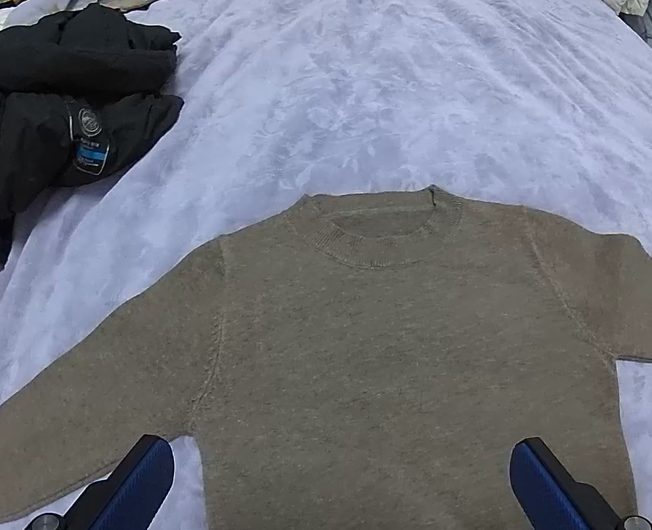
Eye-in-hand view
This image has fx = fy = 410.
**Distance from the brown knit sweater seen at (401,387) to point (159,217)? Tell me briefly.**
They're about 317 mm apart.

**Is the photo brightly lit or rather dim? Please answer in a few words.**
Rather dim

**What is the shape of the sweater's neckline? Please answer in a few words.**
Round crew neck

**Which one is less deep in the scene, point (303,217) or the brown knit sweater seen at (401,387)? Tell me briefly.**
The brown knit sweater seen at (401,387) is nearer.

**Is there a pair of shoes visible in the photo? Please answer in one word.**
No

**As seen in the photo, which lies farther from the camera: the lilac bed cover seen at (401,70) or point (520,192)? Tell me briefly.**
the lilac bed cover seen at (401,70)

